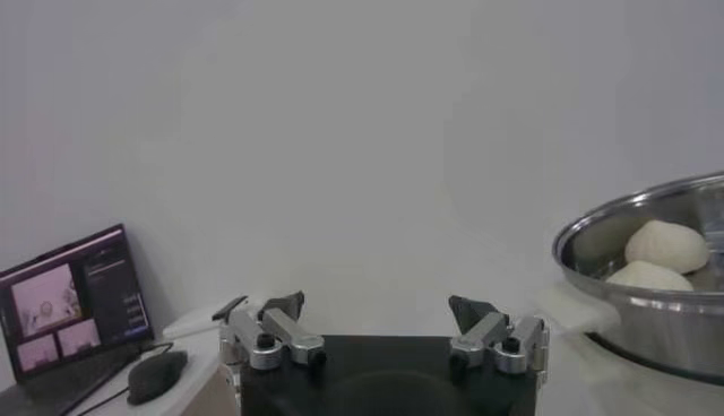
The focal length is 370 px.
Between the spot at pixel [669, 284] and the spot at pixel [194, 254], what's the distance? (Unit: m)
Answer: approx. 0.773 metres
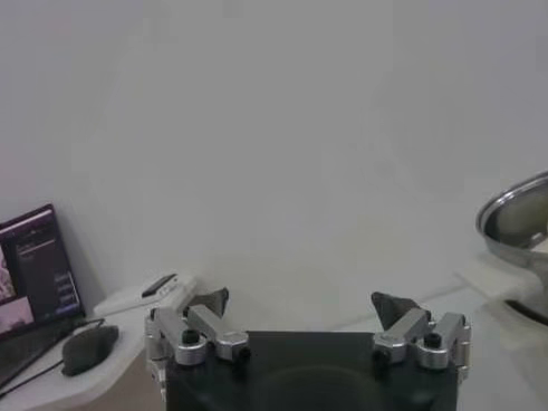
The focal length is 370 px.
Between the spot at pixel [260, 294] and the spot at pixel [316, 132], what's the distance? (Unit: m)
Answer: approx. 0.348 metres
